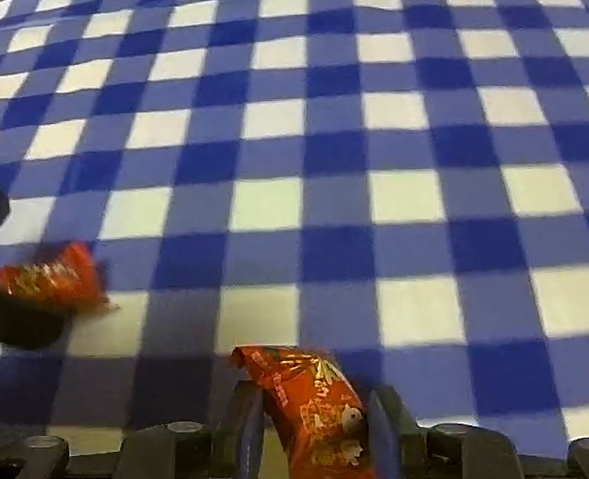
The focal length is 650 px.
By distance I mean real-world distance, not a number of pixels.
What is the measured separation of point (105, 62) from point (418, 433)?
31.4cm

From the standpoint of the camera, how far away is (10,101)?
34.4 centimetres

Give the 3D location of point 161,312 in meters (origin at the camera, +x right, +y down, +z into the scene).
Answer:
(-0.048, 0.026, 0.232)

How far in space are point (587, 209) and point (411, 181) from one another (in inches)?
2.86

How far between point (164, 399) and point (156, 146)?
133mm

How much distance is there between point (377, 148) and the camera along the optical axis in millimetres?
279

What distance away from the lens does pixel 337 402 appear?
0.144 meters

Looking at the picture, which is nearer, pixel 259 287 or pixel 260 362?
pixel 260 362

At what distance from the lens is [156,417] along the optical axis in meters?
0.204

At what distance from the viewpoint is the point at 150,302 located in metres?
0.236

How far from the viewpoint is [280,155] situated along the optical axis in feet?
0.930

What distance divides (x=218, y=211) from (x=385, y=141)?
79mm

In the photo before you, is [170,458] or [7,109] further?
[7,109]

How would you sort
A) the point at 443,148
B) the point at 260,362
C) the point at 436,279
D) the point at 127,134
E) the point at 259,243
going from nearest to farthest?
the point at 260,362, the point at 436,279, the point at 259,243, the point at 443,148, the point at 127,134

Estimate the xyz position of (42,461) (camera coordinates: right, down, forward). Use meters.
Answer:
(-0.035, 0.031, 0.083)

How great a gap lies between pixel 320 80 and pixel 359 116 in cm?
3.7

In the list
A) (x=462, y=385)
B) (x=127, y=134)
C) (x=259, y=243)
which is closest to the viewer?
(x=462, y=385)

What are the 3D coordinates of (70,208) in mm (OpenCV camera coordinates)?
(-98, -13, 276)

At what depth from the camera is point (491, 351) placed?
207mm

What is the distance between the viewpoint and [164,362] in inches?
8.59

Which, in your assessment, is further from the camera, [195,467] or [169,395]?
[169,395]

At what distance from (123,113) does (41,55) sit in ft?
0.334

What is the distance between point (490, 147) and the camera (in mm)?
273
